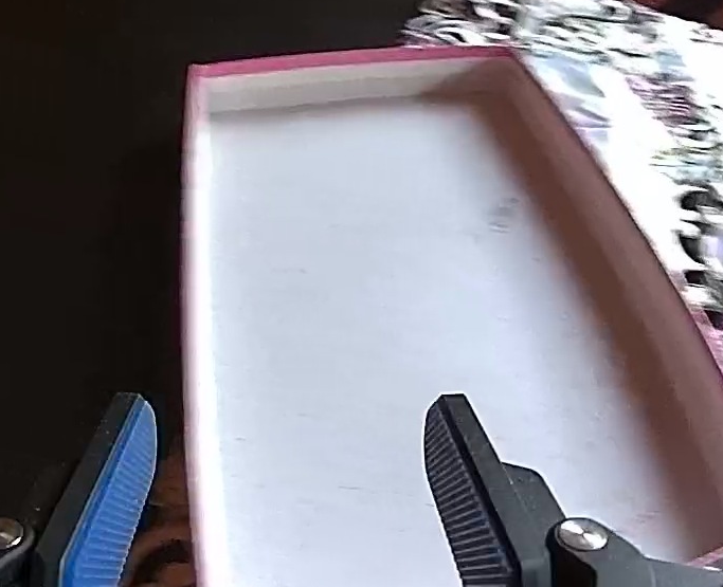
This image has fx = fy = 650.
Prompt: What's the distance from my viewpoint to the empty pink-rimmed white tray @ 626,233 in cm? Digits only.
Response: 27.5

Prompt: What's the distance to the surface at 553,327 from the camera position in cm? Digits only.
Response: 26.5

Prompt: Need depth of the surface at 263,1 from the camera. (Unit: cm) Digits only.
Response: 46.4

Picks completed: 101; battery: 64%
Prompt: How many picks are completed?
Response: 101 picks

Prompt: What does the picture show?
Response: An empty white box or tray with a pink rim sits between a gripper's jaws, with a dark surface on the left and a shiny patterned material at the upper right.

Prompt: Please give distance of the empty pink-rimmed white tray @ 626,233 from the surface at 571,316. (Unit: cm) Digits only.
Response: 4.7

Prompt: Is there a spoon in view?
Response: No, there is no spoon in view.

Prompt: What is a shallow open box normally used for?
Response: It is normally used for holding or storing small items.

